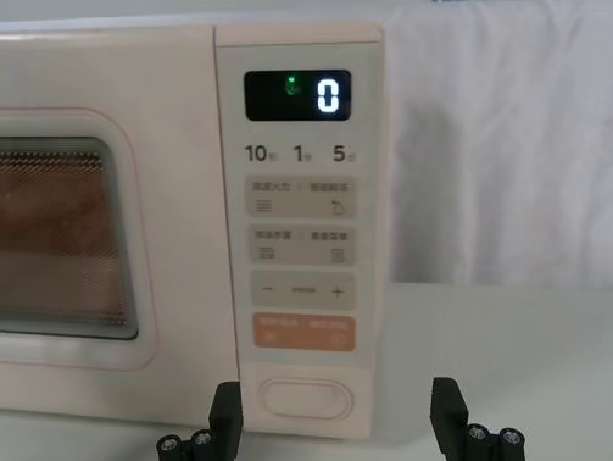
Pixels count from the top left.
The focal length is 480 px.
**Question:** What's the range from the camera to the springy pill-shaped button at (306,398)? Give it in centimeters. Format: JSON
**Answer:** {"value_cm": 29.4}

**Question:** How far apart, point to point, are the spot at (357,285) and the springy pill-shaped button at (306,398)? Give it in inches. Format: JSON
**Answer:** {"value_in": 3.3}

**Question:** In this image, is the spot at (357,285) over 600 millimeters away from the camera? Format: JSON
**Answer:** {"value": false}

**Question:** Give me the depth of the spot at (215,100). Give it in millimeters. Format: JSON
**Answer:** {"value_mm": 243}

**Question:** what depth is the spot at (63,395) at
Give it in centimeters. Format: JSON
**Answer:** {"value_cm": 32.2}

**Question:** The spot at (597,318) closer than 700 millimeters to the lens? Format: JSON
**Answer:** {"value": true}

